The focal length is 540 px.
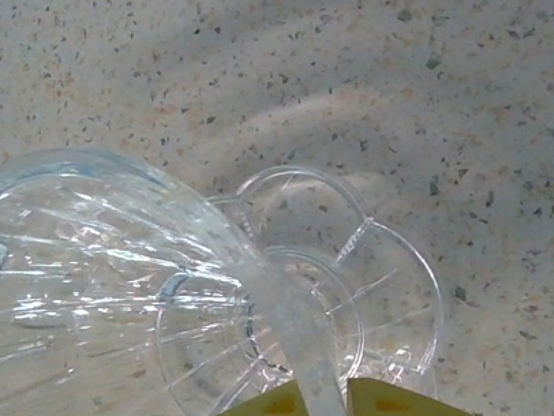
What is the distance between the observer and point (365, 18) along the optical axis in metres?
0.163

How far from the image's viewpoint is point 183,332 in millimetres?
182

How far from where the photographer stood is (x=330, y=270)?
0.167 metres

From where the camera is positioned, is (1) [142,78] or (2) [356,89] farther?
(1) [142,78]

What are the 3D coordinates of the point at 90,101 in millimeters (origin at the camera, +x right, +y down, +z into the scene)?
(-71, -41, 214)

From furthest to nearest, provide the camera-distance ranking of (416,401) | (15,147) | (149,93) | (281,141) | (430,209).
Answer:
(15,147), (149,93), (281,141), (430,209), (416,401)

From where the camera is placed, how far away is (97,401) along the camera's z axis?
185 mm

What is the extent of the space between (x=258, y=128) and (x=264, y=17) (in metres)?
0.037

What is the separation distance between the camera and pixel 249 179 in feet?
0.595

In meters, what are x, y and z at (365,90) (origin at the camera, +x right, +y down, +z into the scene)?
(0.027, -0.036, 0.163)

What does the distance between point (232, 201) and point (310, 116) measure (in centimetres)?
3.9

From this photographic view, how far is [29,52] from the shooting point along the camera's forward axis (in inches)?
9.04

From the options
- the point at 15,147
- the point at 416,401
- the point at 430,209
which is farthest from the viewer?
the point at 15,147

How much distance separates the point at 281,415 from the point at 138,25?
16.9 centimetres

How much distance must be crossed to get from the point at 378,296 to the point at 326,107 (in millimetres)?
61

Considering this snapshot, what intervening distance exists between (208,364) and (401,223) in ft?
0.264

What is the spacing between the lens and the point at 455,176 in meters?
0.150

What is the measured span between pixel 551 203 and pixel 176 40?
13.8 centimetres

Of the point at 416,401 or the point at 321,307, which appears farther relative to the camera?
the point at 321,307

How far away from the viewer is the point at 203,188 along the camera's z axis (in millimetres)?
189

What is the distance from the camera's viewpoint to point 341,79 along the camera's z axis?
0.546ft

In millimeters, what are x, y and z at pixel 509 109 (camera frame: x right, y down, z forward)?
(65, -28, 143)

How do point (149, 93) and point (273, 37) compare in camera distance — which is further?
point (149, 93)
